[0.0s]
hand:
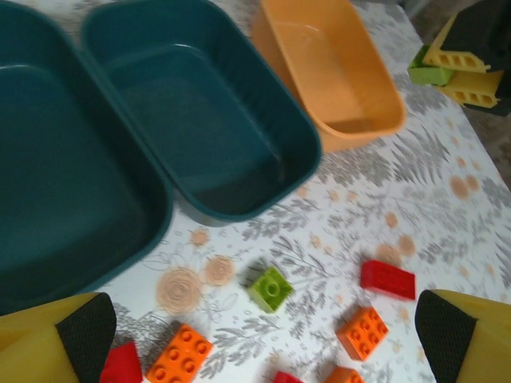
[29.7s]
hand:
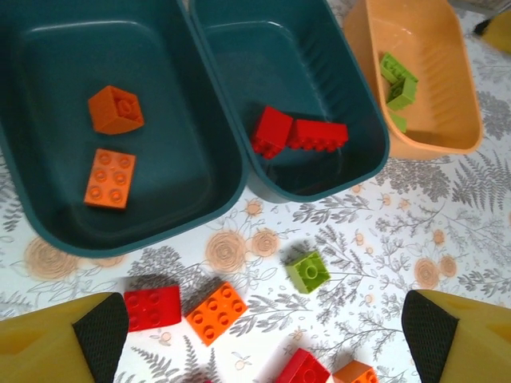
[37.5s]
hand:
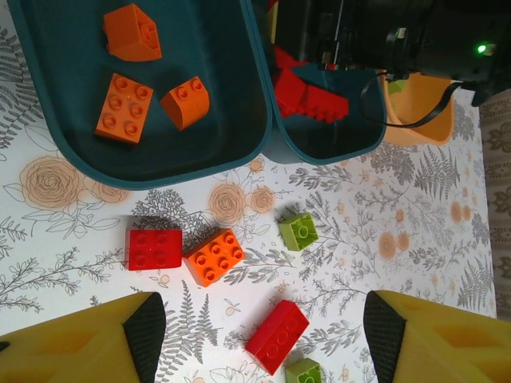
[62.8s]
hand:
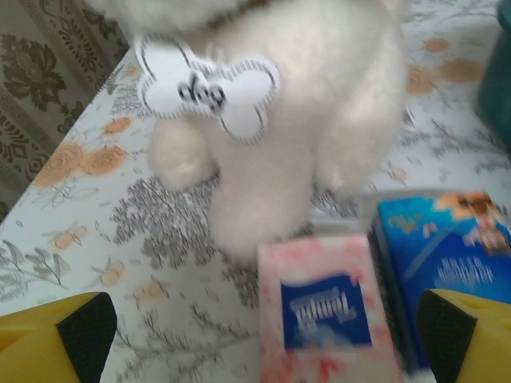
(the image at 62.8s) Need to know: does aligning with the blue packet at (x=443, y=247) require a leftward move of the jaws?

no

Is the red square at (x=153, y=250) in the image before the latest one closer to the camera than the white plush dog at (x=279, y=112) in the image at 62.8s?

no

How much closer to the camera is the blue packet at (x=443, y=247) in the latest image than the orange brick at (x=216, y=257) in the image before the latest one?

14.5 cm

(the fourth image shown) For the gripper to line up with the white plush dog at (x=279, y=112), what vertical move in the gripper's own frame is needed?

up 4.6 cm

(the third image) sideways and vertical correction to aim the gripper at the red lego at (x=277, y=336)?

right 1.6 cm and down 18.4 cm

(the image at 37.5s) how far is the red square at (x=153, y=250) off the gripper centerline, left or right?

left 8.6 cm

